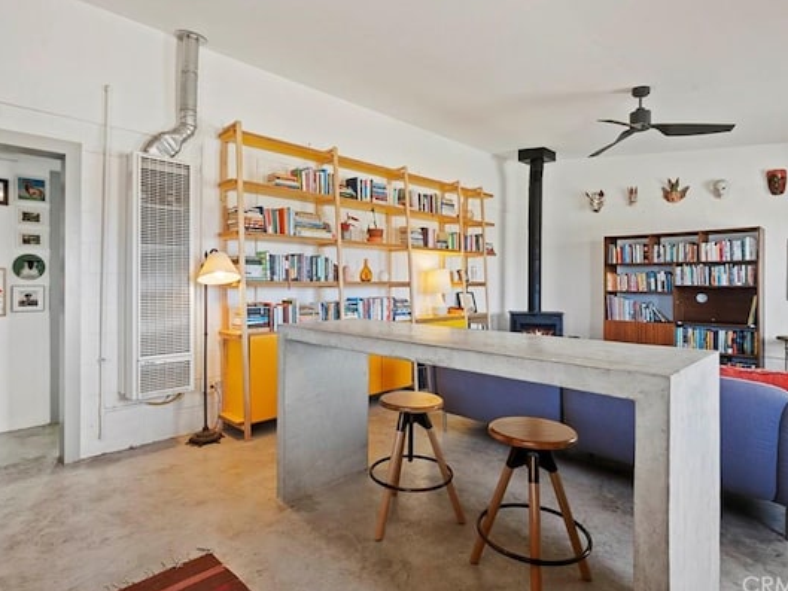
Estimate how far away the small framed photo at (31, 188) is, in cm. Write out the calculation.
Edges: (17, 189), (46, 189)
Physical size ≈ 23.6 cm
Size in pixels = 46 − 17 = 29 px
Focal length ≈ 460 px
Distance from the camera = focal length × physical size ÷ size in pixels = 460 × 23.6 ÷ 29 = 374.3 cm
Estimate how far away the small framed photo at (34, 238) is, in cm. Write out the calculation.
Edges: (17, 239), (47, 239)
Physical size ≈ 24.6 cm
Size in pixels = 47 − 17 = 30 px
Distance from the camera = focal length × physical size ÷ size in pixels = 460 × 24.6 ÷ 30 = 377.2 cm
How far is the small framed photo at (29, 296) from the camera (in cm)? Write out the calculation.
Edges: (10, 298), (44, 298)
Physical size ≈ 27.9 cm
Size in pixels = 44 − 10 = 34 px
Distance from the camera = focal length × physical size ÷ size in pixels = 460 × 27.9 ÷ 34 = 377.5 cm
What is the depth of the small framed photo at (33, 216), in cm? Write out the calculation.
Edges: (14, 216), (48, 216)
Physical size ≈ 28.0 cm
Size in pixels = 48 − 14 = 34 px
Distance from the camera = focal length × physical size ÷ size in pixels = 460 × 28.0 ÷ 34 = 378.8 cm
